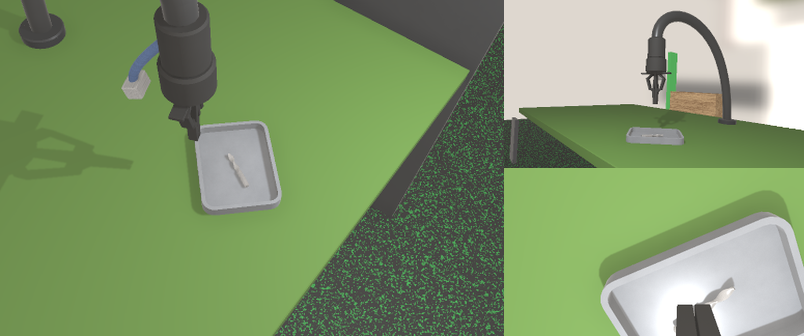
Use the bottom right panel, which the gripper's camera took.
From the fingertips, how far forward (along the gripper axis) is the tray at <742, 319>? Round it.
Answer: approximately 11 cm
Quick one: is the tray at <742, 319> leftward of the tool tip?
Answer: no
